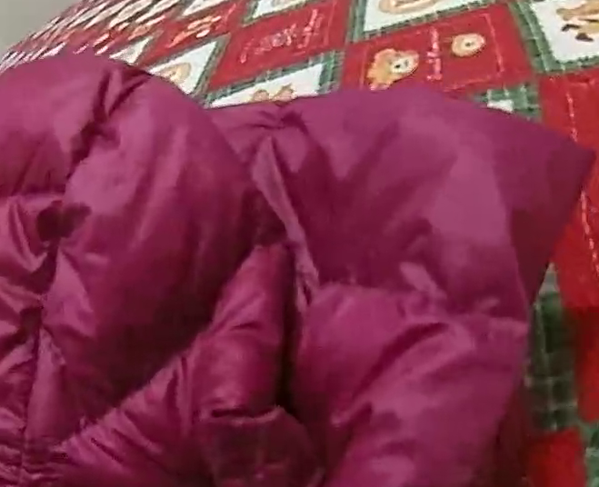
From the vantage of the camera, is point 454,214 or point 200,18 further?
point 200,18

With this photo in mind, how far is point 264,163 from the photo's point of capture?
5.02 inches

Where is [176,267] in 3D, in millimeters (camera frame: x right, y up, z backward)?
(-25, -5, -112)

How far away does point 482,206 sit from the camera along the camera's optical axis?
99 millimetres

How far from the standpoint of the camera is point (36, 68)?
15.1 centimetres

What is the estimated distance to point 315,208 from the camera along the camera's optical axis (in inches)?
4.69

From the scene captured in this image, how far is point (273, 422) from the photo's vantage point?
96 millimetres

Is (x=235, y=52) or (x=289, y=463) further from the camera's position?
(x=235, y=52)

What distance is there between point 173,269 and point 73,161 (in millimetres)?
38

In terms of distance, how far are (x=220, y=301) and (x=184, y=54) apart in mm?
351

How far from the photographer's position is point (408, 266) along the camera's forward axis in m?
0.10

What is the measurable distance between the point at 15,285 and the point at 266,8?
0.36 meters

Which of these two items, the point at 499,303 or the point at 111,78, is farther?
the point at 111,78

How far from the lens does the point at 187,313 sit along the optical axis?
0.11 meters

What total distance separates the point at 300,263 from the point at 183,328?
0.092ft

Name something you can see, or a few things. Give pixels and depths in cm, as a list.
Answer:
- magenta puffer jacket (94,300): 10.9 cm

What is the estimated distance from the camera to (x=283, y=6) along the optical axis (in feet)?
1.31

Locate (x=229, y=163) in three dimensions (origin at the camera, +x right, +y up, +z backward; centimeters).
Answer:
(-1.5, 1.8, -12.3)
